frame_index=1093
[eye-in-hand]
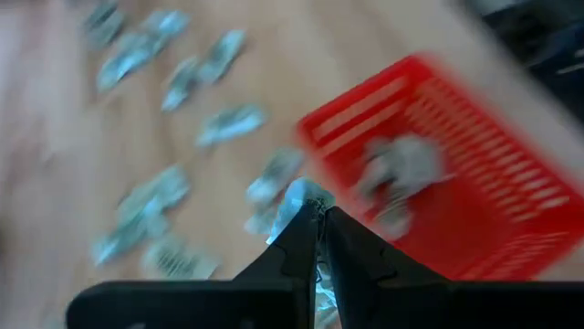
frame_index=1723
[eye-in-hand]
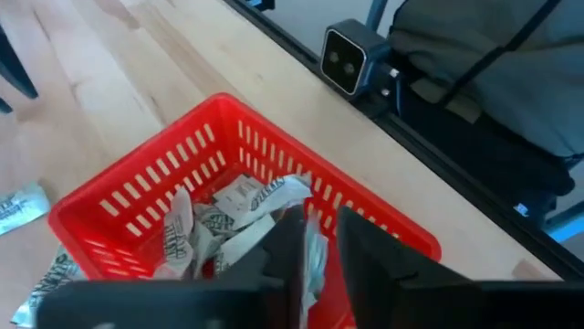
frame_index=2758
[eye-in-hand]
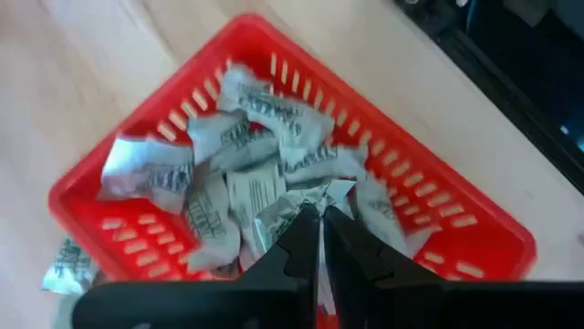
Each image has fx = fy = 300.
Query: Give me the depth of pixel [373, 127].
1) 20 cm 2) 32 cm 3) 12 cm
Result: 3
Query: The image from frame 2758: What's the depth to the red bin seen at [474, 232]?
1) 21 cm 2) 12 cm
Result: 2
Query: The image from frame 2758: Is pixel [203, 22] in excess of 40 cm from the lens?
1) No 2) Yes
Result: 1
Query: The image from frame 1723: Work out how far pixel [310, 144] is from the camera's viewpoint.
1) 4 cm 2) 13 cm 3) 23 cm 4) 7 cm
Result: 3
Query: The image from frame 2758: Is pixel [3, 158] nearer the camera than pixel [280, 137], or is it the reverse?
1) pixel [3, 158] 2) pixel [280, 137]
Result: 2
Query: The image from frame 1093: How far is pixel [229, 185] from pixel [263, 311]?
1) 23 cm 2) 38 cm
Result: 1
